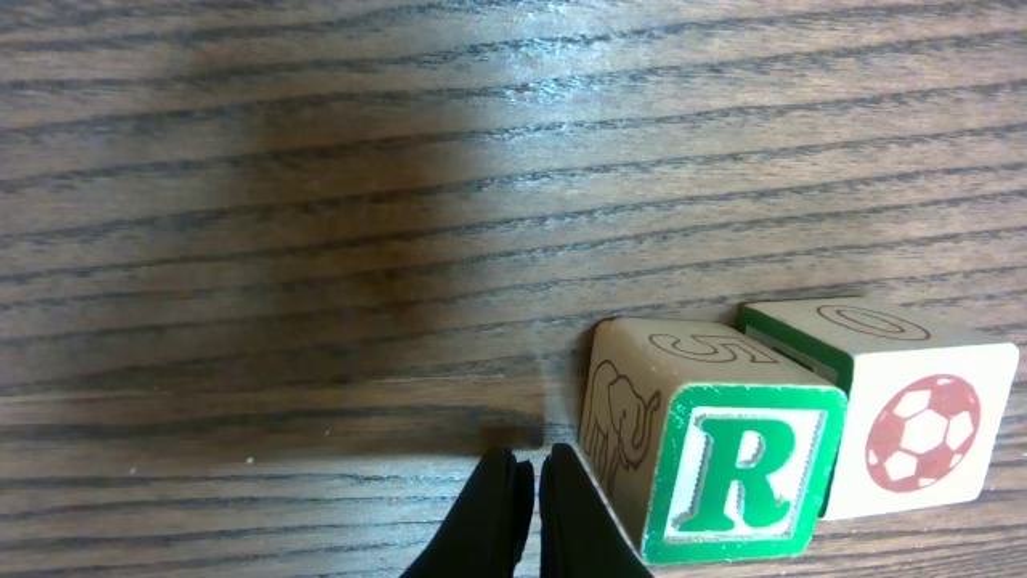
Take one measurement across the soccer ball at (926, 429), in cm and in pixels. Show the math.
Actual span ≈ 2.1 cm
Edges: (875, 481), (971, 385)
Span in the image = √((971 − 875)² + (481 − 385)²) = 136 px
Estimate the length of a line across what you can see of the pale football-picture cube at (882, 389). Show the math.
Actual span ≈ 3.9 cm
Edges: (877, 300), (889, 512)
Span in the image = √((889 − 877)² + (512 − 300)²) = 212 px
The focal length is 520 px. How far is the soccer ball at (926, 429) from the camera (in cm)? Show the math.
Depth = focal length × actual span ÷ span in the image = 520 × 2.1 ÷ 136 = 8.0 cm
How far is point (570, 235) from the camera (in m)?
0.094
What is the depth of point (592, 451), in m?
0.097
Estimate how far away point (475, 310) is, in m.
0.095
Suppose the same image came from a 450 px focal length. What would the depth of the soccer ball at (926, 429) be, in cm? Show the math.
Depth = focal length × actual span ÷ span in the image = 450 × 2.1 ÷ 136 = 6.9 cm
